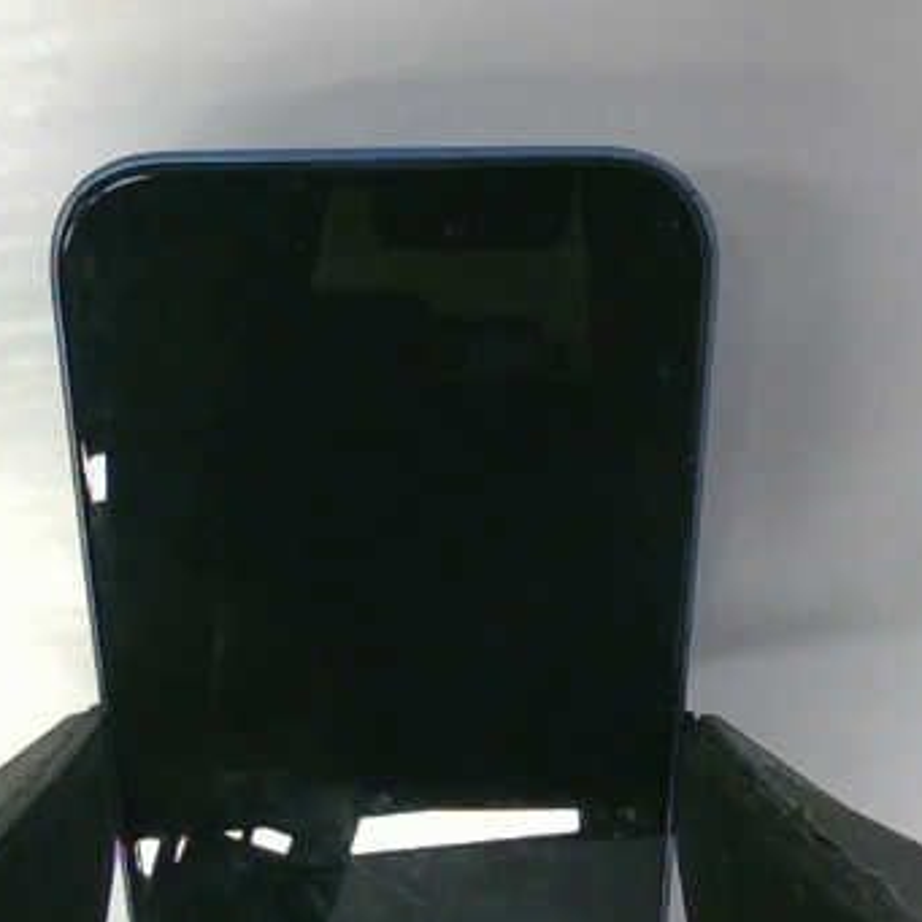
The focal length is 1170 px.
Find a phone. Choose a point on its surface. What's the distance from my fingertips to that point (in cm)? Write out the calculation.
Where the fingertips would meet: pixel (400, 739), depth ≈ 15.0 cm
Phone: pixel (382, 333), depth ≈ 12.4 cm
Forward = object depth - fingertip depth = 12.4 - 15.0 = -2.6 cm
Right of the fingertips ≈ -0.2 cm
Down from the fingertips ≈ -4.6 cm
Straight-line distance = sqrt(forward^2 + right^2 + down^2) = sqrt((-2.6)^2 + (-0.2)^2 + (-4.6)^2) = 5.3 cm
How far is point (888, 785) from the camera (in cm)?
16.9
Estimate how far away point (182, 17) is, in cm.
13.6
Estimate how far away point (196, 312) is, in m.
0.124
